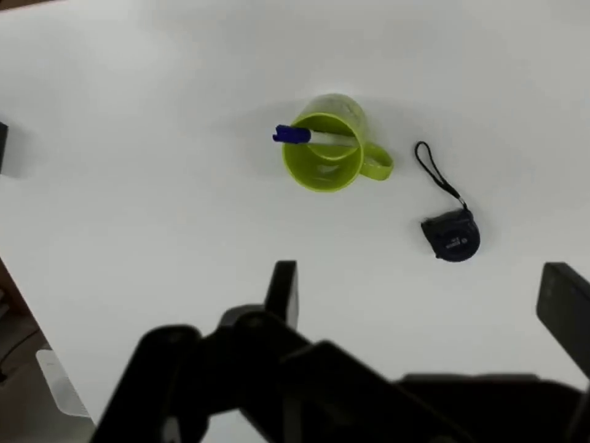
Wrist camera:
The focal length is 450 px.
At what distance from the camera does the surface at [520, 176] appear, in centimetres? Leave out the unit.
52.7
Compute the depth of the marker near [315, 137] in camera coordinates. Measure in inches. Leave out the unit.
18.5
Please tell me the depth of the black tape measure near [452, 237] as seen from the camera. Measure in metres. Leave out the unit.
0.546
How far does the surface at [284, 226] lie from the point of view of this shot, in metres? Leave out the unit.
0.627
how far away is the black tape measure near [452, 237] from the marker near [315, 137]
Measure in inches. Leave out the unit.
8.6
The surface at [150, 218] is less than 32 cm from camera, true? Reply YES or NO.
NO
